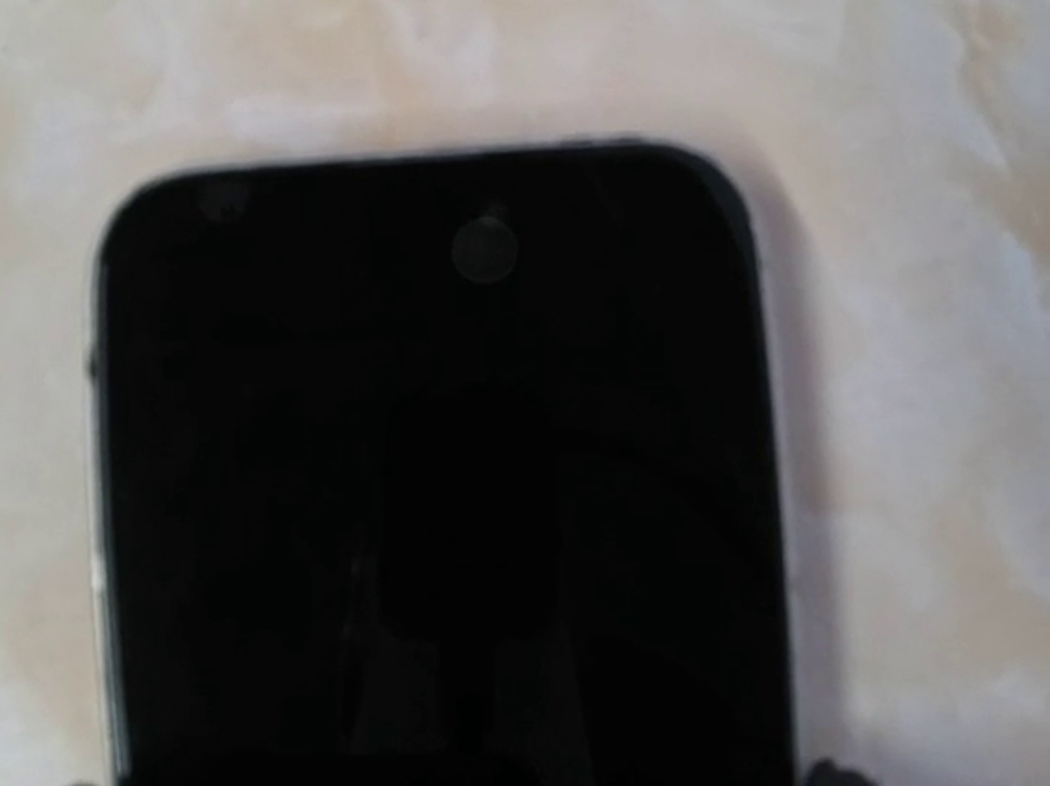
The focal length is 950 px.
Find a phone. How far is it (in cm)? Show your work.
Position in the image: (438, 497)
Edges: (100, 488), (773, 459)
Span in pixels = √((773 - 100)² + (488 - 459)²) = 674 px
Physical span ≈ 7.0 cm
Depth = focal length · physical span / span in pixels = 950 · 7.0 / 674 = 9.9 cm
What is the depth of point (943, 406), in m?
0.103
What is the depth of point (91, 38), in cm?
11.0
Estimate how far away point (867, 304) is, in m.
0.105
